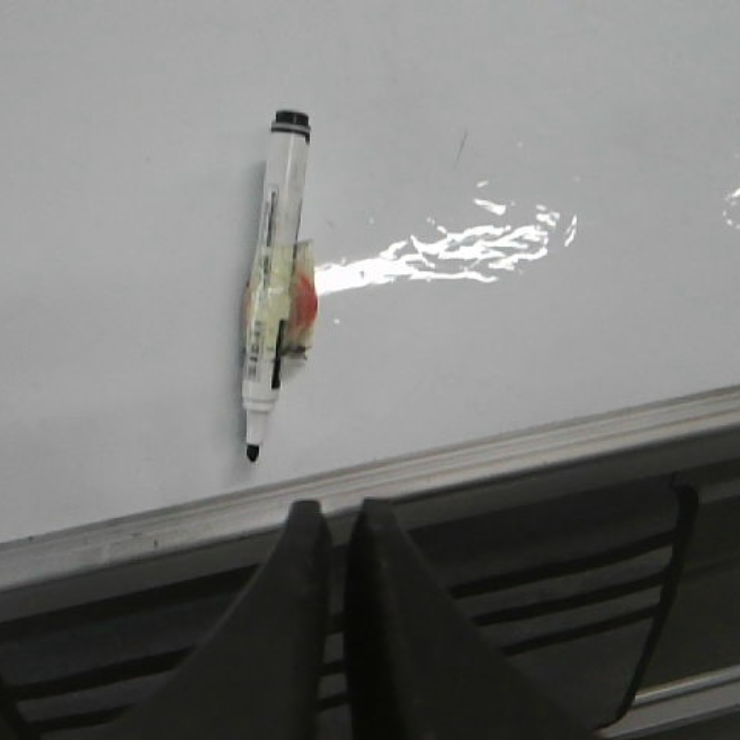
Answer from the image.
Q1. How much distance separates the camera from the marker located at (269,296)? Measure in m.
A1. 0.289 m.

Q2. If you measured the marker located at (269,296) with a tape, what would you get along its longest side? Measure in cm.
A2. 13.3 cm.

